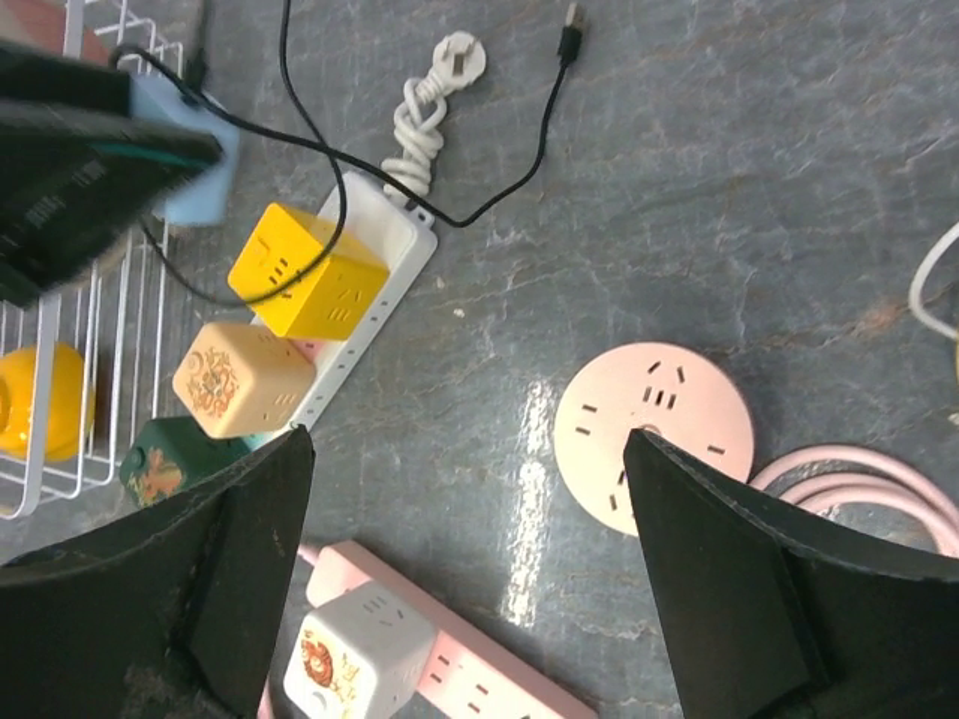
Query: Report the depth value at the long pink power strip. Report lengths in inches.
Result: It's about 13.3 in away.
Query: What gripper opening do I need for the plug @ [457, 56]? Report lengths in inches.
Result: 1.4 in wide.
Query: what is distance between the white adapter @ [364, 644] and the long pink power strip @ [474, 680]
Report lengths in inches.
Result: Around 3.0 in, point to point.
